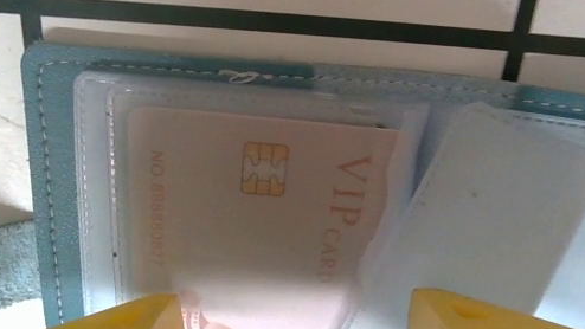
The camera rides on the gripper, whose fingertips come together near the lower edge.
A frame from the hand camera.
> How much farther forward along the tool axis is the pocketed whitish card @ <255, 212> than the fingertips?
Still 10 mm.
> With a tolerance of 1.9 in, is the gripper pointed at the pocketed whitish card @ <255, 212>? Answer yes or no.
yes
